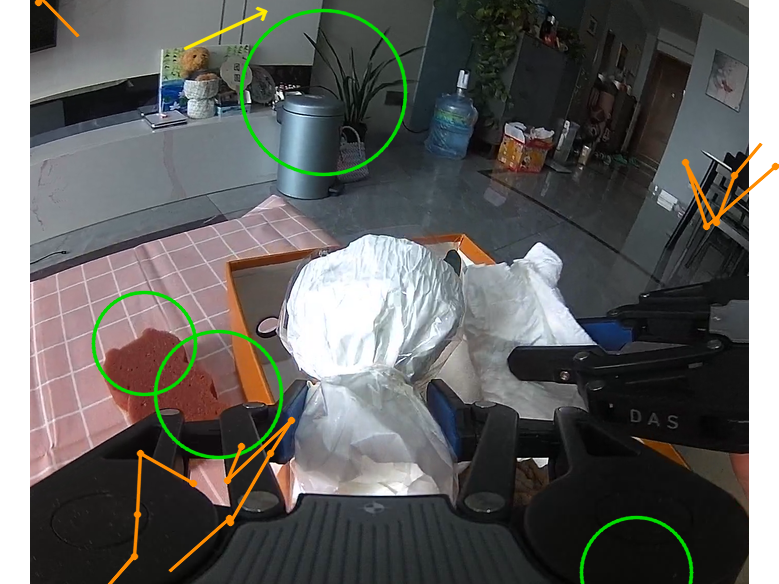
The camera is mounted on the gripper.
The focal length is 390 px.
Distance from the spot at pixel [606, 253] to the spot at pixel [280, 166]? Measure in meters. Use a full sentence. The actual distance between the spot at pixel [280, 166] and the spot at pixel [606, 253] is close to 1.58 m.
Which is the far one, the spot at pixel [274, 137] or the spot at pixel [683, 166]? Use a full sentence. In terms of distance to the camera, between the spot at pixel [274, 137] and the spot at pixel [683, 166] the larger belongs to the spot at pixel [683, 166].
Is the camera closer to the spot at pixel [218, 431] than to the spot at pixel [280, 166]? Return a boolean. True
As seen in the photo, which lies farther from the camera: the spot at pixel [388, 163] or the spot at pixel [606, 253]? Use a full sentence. Between the spot at pixel [388, 163] and the spot at pixel [606, 253], the more distant from the lens is the spot at pixel [388, 163].
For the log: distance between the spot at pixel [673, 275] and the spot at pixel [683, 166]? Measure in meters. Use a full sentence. The vector from the spot at pixel [673, 275] to the spot at pixel [683, 166] has a length of 2.12 m.
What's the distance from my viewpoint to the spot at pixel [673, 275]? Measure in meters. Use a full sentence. The spot at pixel [673, 275] appears at a camera distance of 1.75 m.
